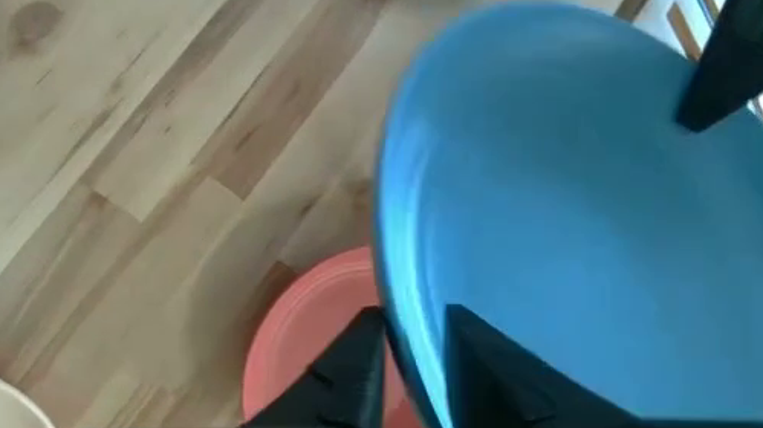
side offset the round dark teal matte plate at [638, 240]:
3 in right
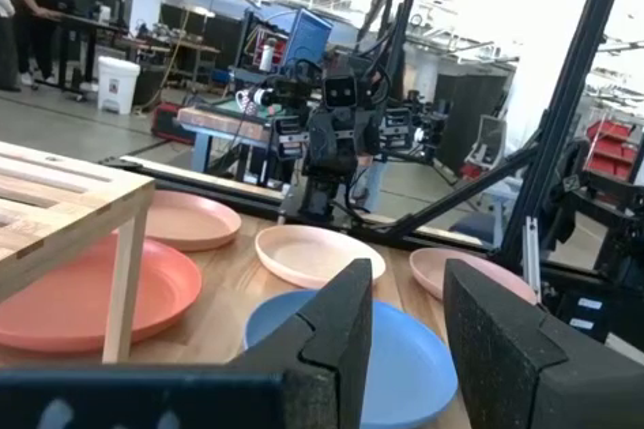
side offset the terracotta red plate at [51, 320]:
11 in left
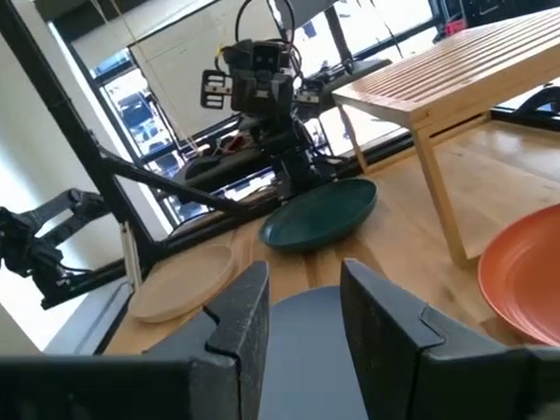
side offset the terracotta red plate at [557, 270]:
9 in right
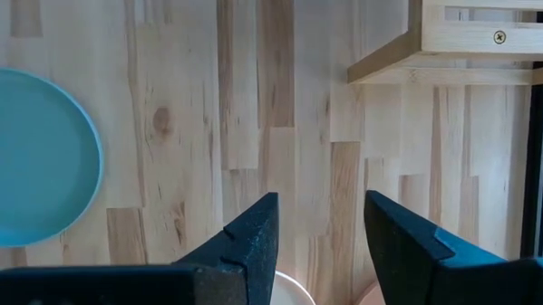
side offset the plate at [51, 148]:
11 in left
